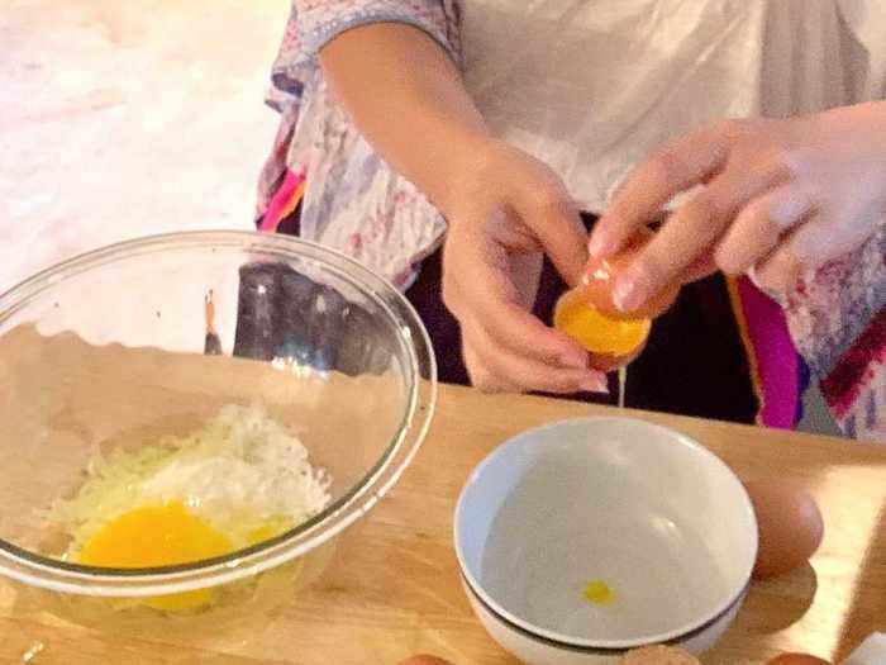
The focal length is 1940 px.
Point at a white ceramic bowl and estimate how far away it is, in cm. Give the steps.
Location: (604, 537)
Opposite edges: (457, 545), (756, 540)
Apparent size = √((756 − 457)² + (545 − 540)²) = 299 px
Physical size ≈ 14.0 cm
Distance from the camera = focal length × physical size ÷ apparent size = 1940 × 14.0 ÷ 299 = 90.8 cm
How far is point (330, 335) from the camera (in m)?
0.966
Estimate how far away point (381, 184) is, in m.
1.121
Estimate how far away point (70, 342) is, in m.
0.969
